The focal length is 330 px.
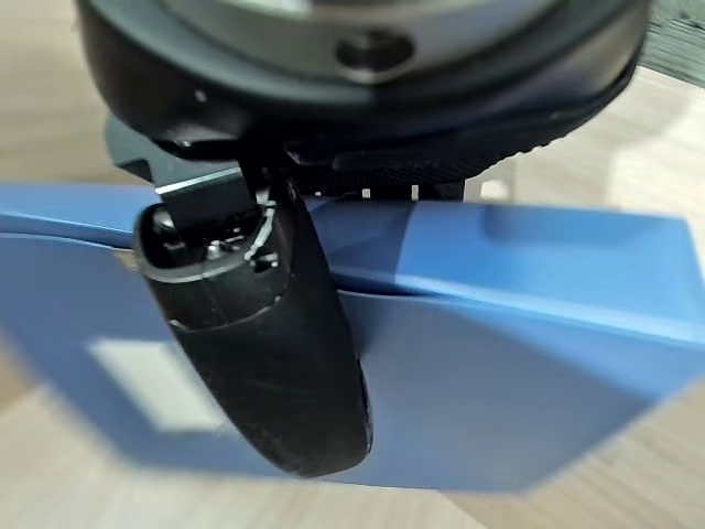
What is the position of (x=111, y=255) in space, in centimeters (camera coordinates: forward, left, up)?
(9.1, 6.4, 0.6)

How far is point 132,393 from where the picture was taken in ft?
0.469

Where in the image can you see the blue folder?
[529, 385]

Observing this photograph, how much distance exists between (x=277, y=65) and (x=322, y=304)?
1.49 inches

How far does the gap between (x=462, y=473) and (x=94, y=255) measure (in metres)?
0.153

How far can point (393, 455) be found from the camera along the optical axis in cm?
13.4

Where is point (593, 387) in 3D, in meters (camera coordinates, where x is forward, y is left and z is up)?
(0.081, -0.059, -0.027)

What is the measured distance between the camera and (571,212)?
8.3cm

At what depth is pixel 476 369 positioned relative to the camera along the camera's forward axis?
0.279ft

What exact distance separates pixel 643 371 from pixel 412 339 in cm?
5.1

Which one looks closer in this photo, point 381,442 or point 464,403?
point 464,403

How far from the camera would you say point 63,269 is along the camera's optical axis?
0.321ft

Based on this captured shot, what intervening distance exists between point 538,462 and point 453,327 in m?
0.082

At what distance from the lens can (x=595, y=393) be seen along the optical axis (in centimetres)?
8.3

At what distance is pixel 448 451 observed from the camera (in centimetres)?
12.6

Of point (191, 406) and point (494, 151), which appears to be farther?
point (191, 406)

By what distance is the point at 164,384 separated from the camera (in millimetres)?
136

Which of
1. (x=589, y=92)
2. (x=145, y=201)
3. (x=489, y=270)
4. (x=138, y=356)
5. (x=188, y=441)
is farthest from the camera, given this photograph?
(x=188, y=441)
